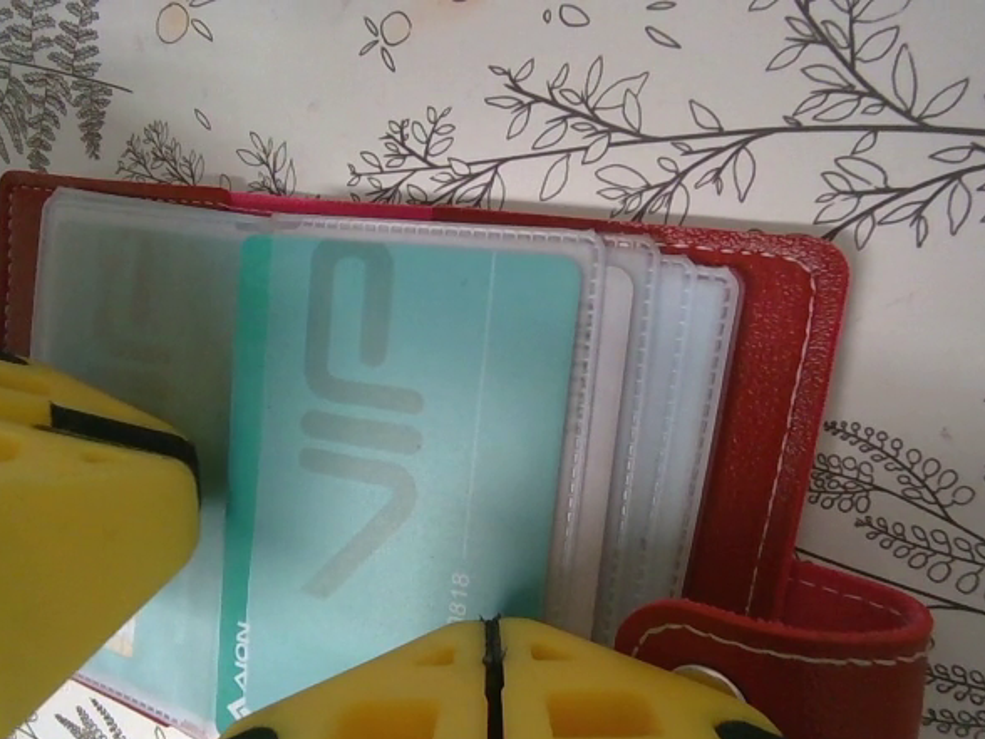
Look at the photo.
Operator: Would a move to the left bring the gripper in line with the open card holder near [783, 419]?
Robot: No.
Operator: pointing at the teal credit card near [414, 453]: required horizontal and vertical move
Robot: Left: 1.1 centimetres, up: 2.5 centimetres.
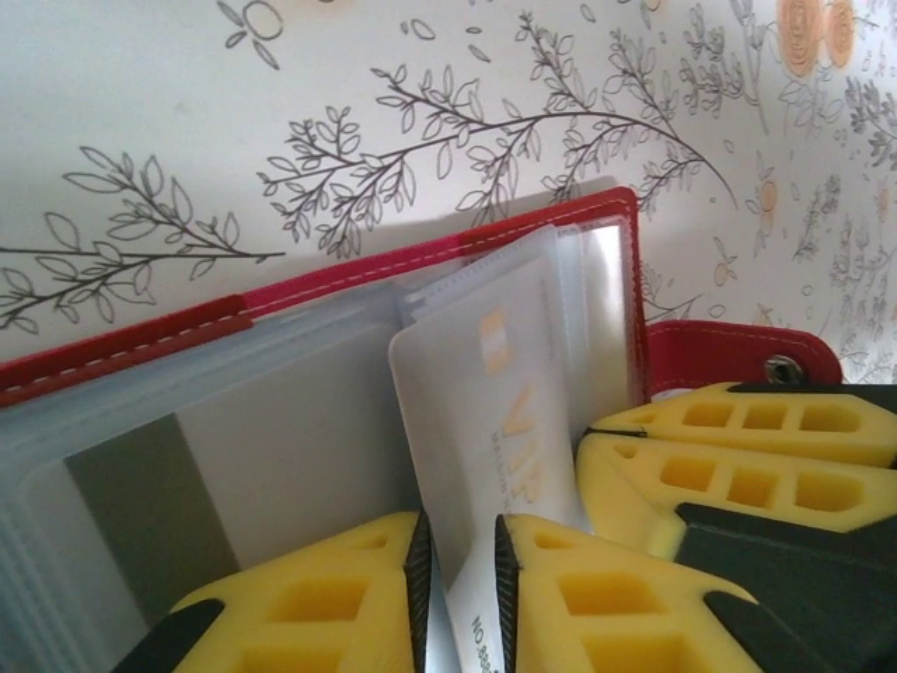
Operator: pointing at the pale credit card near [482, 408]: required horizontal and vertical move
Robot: Right: 0.3 centimetres, up: 1.7 centimetres.
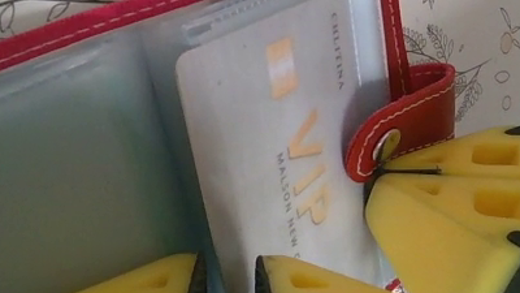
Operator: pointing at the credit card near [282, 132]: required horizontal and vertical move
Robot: Right: 1.1 centimetres, up: 2.0 centimetres.
